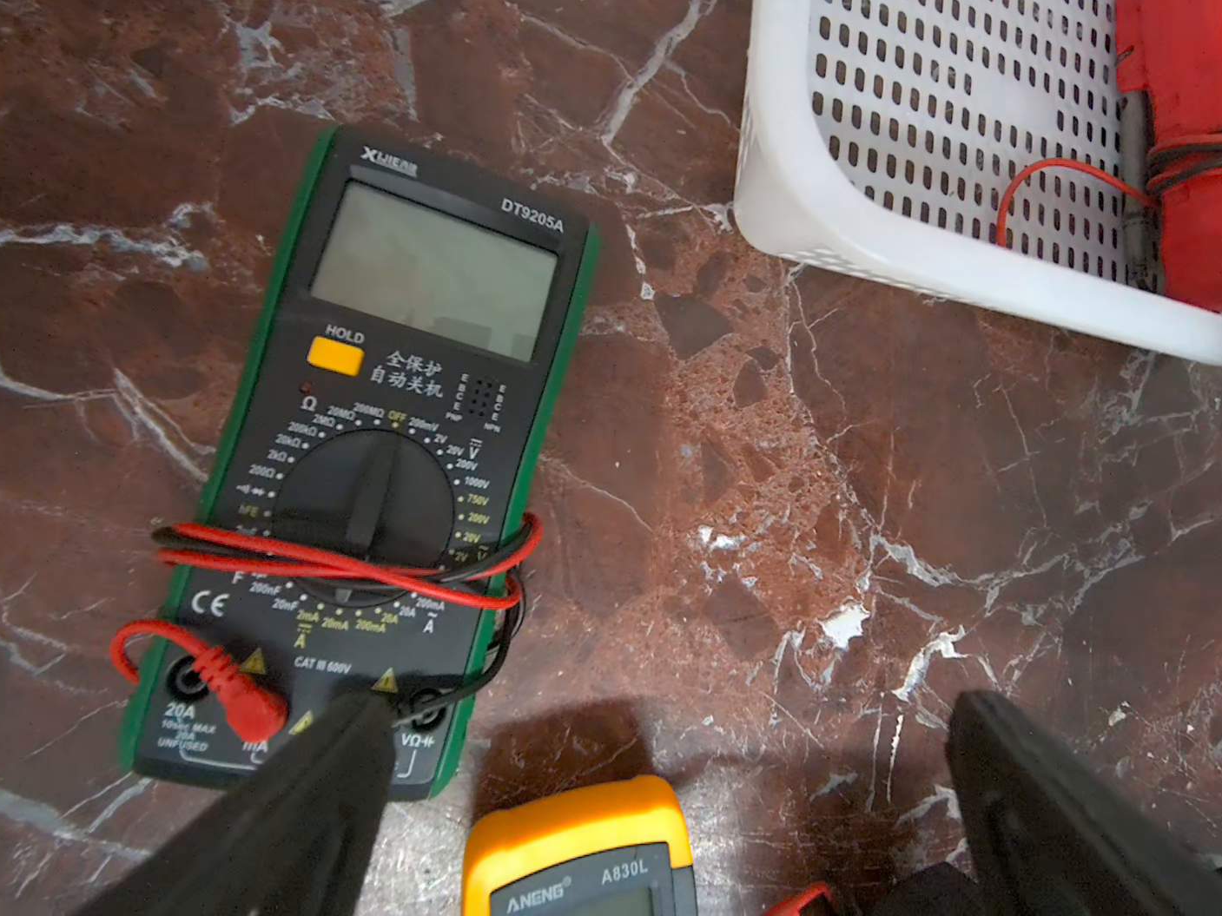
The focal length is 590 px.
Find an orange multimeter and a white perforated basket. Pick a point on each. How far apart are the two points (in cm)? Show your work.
Orange multimeter: at (588, 853), depth ~ 17.2 cm
White perforated basket: at (929, 56), depth ~ 26.2 cm
Offset across the image ~ 30.3 cm
Depth offset = 26.2 - 17.2 = 9.0 cm
Distance = sqrt(offset across the image**2 + depth offset**2) = sqrt(30.3**2 + 9.0**2) = 31.6 cm
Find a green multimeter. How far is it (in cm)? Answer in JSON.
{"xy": [432, 270], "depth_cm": 17.4}
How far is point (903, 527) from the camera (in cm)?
24.9
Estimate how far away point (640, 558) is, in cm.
21.4
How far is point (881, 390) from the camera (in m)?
0.25
